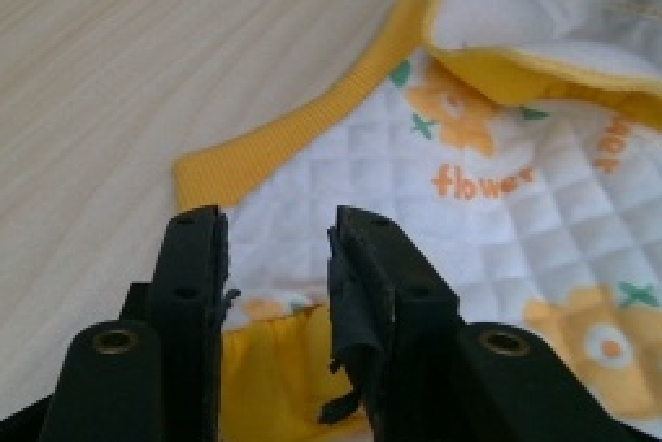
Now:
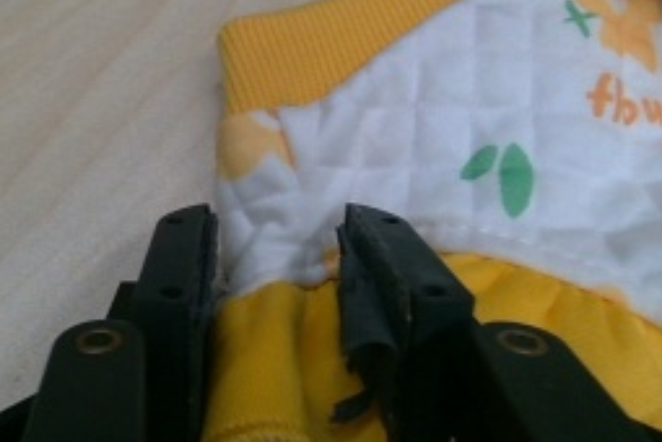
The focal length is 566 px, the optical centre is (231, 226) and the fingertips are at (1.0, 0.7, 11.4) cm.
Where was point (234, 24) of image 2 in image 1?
[187, 155]
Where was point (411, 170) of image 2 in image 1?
[310, 243]
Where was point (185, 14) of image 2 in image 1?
[151, 148]
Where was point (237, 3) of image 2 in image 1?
[189, 137]
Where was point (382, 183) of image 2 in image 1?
[291, 254]
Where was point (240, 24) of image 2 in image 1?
[190, 155]
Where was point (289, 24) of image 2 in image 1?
[225, 157]
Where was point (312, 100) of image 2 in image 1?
[234, 203]
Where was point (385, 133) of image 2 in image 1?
[289, 219]
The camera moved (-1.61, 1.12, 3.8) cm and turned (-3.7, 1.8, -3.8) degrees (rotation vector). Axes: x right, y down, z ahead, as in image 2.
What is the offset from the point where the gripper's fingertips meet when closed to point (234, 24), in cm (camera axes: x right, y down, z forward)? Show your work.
Same point in image 1: (187, 155)
Lens distortion: small
With the camera's turn undone = (187, 155) rotated by (3.7, -1.8, 3.8) degrees = (175, 114)
Shift in y = 114 - 24 = 90 px
Pixels from centre = 114 - 226 = -112 px
Depth = (focal length · move down - pixels from centre · move ahead) / shift = (566 · 1.12 - (-112) · 3.8) / 90 = (633.92 - (-425.6)) / 90 = 1059.52 / 90 = 11.8 cm
Right of the camera = (x - centre x) · depth / focal length = (234 - 231) · 11.8 / 566 = 0.1 cm
Down from the camera = (y - centre y) · depth / focal length = (24 - 226) · 11.8 / 566 = -4.2 cm
Offset = (right, down, depth) - fingertips = (0.1, -4.2, 11.8) - (1.0, 0.7, 11.4) = (-0.9, -4.9, 0.4) cm
Between the fingers? no
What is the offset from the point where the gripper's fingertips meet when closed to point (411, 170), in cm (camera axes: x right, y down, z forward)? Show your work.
Same point in image 1: (310, 243)
Lens distortion: small
With the camera's turn undone = (310, 243) rotated by (3.7, -1.8, 3.8) degrees = (292, 211)
Shift in x = 292 - 411 = -119 px
Pixels from centre = 292 - 231 = 61 px
Depth = (focal length · move right - pixels from centre · move ahead) / shift = (566 · (-1.61) - 61 · 3.8) / (-119) = (-911.26 - 231.8) / (-119) = -1143.06 / (-119) = 9.6 cm
Right of the camera = (x - centre x) · depth / focal length = (411 - 231) · 9.6 / 566 = 3.1 cm
Down from the camera = (y - centre y) · depth / focal length = (170 - 226) · 9.6 / 566 = -0.9 cm
Offset = (right, down, depth) - fingertips = (3.1, -0.9, 9.6) - (1.0, 0.7, 11.4) = (2.1, -1.6, -1.8) cm
Between the fingers? no
